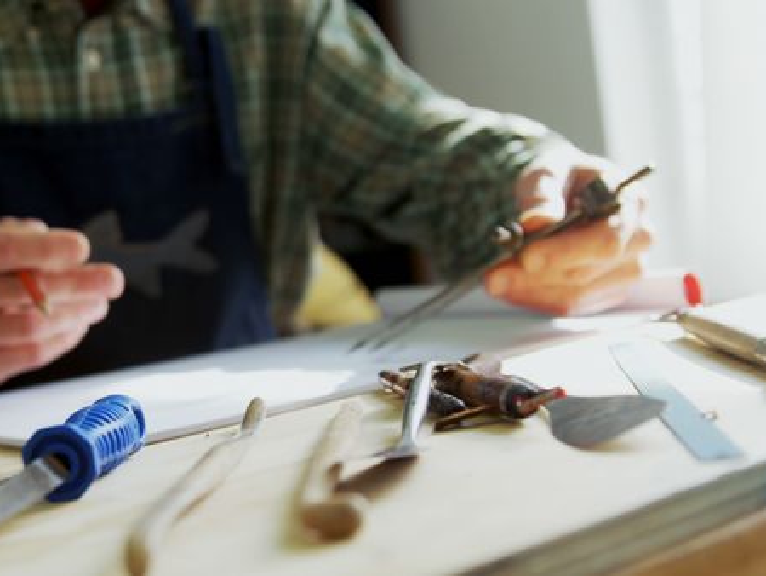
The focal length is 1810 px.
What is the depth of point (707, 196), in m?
1.208
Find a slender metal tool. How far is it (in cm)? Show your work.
Position in the image: (509, 247)
Edge pixels: (349, 350), (649, 166)
Size in the image = sqrt((649 - 349)**2 + (350 - 166)**2) = 352 px
True size ~ 19.5 cm
Distance = focal length * true size / size in the image = 1810 * 19.5 / 352 = 100.3 cm
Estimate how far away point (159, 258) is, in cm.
125.3
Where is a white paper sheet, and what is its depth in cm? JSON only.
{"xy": [234, 382], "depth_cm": 96.6}
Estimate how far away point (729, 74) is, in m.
1.161
